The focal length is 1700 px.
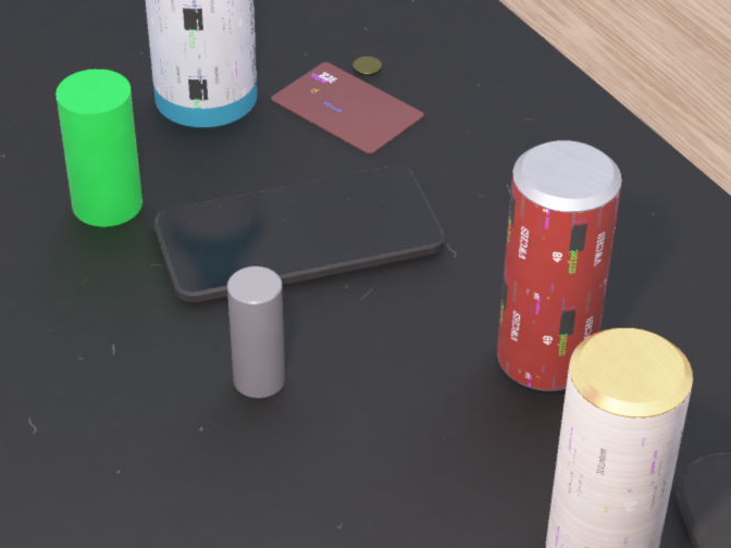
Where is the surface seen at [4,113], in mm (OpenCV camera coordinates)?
(-229, -102, 1080)

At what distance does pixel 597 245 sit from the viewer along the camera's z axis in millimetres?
838

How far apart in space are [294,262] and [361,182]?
81 millimetres

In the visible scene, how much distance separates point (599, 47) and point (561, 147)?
182.9cm

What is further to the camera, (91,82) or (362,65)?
(362,65)

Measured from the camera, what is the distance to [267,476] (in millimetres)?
863

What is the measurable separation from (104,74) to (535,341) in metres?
0.294

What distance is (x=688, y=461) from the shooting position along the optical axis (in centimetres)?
87.3

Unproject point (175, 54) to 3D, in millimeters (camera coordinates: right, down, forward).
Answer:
(-116, -134, 1036)

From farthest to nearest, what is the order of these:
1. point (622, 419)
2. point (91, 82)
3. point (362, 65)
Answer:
point (362, 65) → point (91, 82) → point (622, 419)

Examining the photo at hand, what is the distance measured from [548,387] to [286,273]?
16.5 centimetres

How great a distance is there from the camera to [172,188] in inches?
40.44

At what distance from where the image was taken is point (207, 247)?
0.977 meters

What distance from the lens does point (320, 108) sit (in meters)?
1.085

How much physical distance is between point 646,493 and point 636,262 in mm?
250

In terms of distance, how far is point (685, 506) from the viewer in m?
0.840

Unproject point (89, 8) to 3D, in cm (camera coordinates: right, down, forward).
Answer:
(-18.9, -18.3, 116.7)

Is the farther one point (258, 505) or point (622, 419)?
point (258, 505)

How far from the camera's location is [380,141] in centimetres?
106.0

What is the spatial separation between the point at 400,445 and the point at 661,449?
0.178 m

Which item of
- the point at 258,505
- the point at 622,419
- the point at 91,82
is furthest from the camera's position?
the point at 91,82

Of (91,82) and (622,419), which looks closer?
(622,419)

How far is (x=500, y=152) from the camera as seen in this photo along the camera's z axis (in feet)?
3.461
